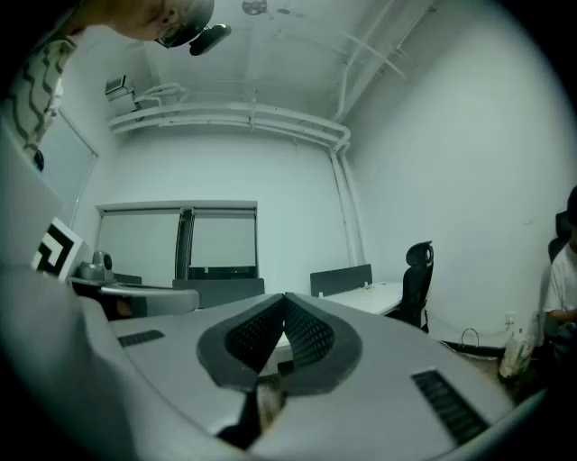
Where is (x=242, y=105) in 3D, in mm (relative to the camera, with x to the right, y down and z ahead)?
(-485, -1389, 1201)

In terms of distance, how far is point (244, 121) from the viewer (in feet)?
4.529

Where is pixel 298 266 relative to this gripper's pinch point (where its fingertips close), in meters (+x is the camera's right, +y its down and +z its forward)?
(0.138, 0.340, 1.243)

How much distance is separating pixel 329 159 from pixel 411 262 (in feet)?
5.829

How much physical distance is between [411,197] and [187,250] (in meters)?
2.419

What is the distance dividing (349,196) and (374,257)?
899 millimetres

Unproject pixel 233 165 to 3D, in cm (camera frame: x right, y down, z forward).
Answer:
(-60.7, -73.9, 146.3)

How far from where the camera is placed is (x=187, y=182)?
1262 mm

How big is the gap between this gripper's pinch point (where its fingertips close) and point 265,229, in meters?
1.265

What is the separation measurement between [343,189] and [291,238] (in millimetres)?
1035

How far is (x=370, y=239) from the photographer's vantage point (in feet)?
5.244

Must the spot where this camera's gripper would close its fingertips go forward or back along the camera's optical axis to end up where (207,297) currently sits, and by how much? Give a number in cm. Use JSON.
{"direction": "forward", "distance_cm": 87.7}

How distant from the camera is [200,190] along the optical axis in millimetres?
1278

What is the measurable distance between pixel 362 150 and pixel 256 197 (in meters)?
1.698

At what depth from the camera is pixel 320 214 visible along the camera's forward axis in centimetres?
159.3

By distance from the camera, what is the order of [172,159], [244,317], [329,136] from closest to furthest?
1. [244,317]
2. [172,159]
3. [329,136]

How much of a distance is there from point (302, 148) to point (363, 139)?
952mm

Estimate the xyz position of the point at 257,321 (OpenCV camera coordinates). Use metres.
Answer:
(-0.015, 0.051, 0.065)

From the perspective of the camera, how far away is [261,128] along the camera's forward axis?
4.979ft

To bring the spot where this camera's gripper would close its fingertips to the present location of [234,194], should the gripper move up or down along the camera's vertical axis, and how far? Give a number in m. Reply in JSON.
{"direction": "up", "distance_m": 0.404}

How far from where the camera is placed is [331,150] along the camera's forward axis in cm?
189.3

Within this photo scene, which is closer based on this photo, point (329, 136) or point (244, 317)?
point (244, 317)

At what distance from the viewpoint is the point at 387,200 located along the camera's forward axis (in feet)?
4.610

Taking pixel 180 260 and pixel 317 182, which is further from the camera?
pixel 317 182

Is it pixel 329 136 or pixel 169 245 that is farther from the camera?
pixel 329 136

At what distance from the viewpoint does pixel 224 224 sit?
4.675 ft

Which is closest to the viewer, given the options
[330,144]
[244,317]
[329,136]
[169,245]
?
[244,317]
